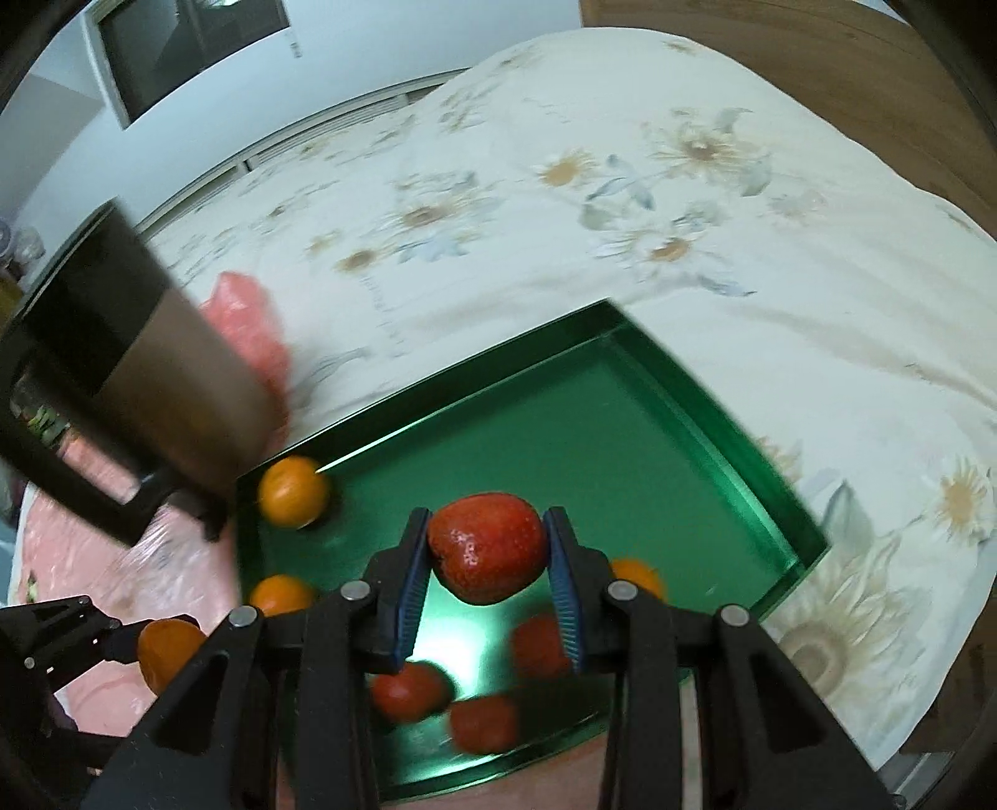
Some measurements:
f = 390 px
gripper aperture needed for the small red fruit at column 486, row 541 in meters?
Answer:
~0.032 m
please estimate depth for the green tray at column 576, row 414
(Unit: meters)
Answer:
~0.239 m
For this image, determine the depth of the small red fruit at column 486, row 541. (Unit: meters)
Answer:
~0.097 m
